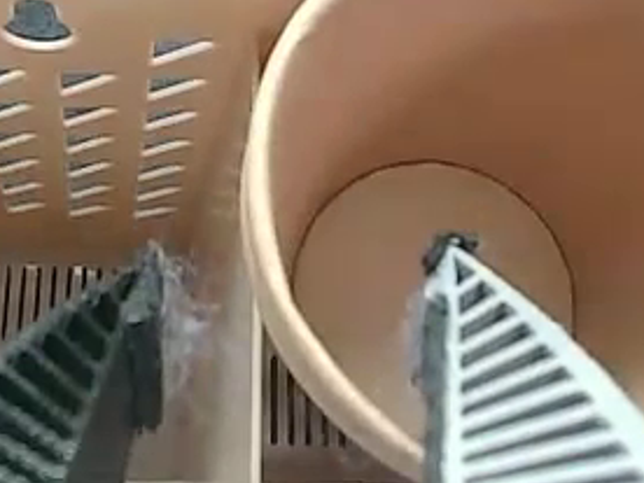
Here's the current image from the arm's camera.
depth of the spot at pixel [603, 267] 19.1 centimeters
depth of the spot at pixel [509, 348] 11.3 centimeters
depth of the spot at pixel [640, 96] 16.3 centimeters
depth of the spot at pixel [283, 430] 24.3 centimeters
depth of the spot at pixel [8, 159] 21.4 centimeters
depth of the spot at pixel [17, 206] 24.0 centimeters
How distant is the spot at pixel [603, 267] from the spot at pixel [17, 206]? 12.9 centimeters
